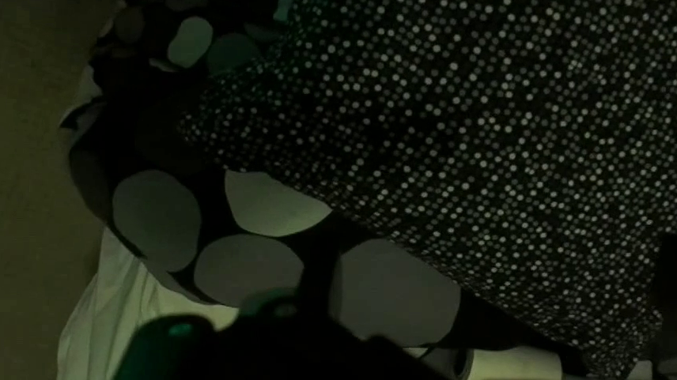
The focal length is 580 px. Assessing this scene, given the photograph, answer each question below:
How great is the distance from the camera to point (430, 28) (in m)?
0.377

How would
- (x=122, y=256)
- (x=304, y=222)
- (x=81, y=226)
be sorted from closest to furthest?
(x=304, y=222), (x=122, y=256), (x=81, y=226)

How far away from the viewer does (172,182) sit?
0.511 m

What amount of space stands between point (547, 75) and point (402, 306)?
0.749 ft

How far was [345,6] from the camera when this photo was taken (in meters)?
0.381

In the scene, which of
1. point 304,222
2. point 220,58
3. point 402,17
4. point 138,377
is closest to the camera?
point 138,377

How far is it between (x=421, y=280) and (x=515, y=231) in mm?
105

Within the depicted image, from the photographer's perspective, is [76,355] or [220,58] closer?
[220,58]

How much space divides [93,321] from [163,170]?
0.302 meters

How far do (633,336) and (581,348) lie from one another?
0.050 meters

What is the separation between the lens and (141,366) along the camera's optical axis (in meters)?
0.101

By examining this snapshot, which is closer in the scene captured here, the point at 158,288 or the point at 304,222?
the point at 304,222

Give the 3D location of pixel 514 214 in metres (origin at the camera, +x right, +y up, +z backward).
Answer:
(0.127, -0.018, -0.408)

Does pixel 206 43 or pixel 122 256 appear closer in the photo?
pixel 206 43

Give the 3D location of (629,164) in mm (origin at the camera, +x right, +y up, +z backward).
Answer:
(212, 18, -406)

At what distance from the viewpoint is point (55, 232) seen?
1240 millimetres

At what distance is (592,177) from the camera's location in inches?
15.91

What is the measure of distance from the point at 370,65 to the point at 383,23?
28 millimetres

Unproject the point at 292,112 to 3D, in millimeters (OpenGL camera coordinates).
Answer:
(-31, 52, -397)

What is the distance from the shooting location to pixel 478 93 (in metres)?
0.381

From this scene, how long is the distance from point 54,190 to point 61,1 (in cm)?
36.8

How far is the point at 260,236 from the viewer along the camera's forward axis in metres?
0.483

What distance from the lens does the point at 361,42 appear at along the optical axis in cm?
38.0
